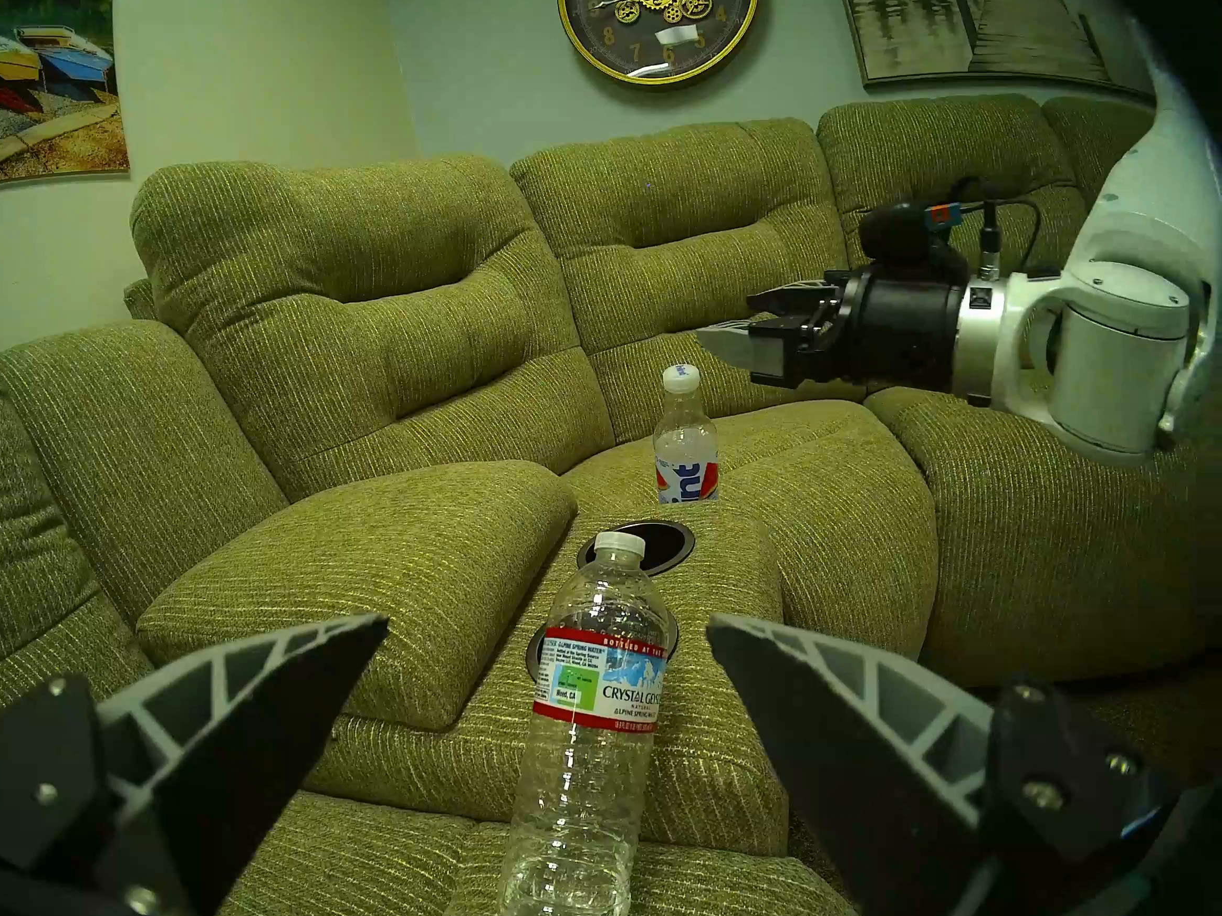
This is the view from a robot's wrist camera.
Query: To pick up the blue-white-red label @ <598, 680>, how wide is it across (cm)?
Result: approx. 4.0 cm
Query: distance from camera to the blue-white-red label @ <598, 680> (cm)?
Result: approx. 22.2 cm
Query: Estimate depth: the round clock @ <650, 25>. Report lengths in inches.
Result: approx. 51.0 in
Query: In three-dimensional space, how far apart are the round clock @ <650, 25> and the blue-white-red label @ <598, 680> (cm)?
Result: approx. 180.9 cm
